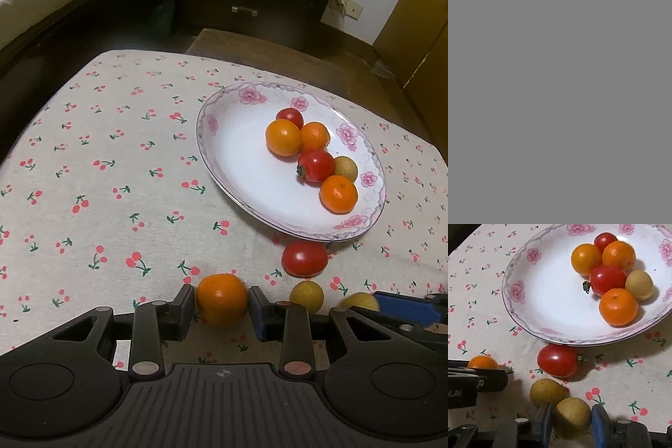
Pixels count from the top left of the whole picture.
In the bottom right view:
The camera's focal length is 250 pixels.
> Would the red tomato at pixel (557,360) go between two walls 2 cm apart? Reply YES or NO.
NO
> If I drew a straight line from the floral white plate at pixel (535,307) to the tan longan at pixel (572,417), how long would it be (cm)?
14.0 cm
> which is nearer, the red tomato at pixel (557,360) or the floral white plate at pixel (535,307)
the red tomato
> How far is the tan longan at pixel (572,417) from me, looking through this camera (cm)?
13.7 cm
